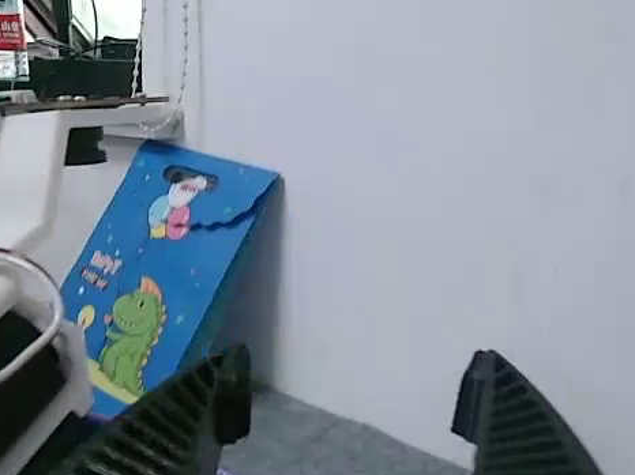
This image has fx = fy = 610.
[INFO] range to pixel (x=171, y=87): 60.0 cm.
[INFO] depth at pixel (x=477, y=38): 43.3 cm.
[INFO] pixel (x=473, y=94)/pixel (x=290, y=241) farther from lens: Pixel (x=290, y=241).
